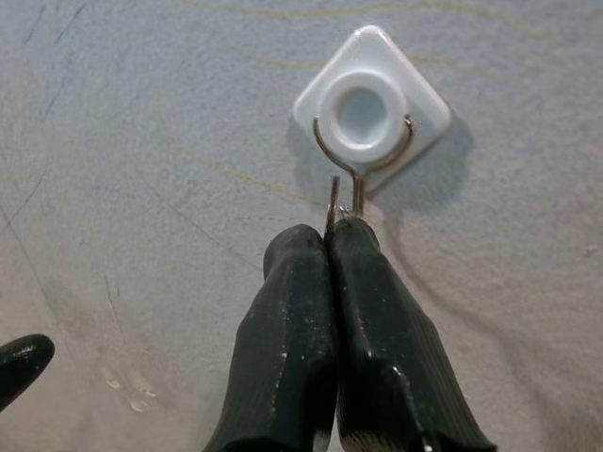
the white wall hook at (x=371, y=105) depth value ... 5 in
the white wall hook at (x=371, y=105) ↔ the surface at (x=481, y=189) distance ... 2 in
point-to-point distance the surface at (x=291, y=24)–the surface at (x=48, y=55) ... 5 in
closer to viewer the surface at (x=36, y=368) vs the surface at (x=485, y=209) ... the surface at (x=485, y=209)
range to the surface at (x=291, y=24) ... 5 in
distance from camera to the surface at (x=157, y=57) ... 6 in
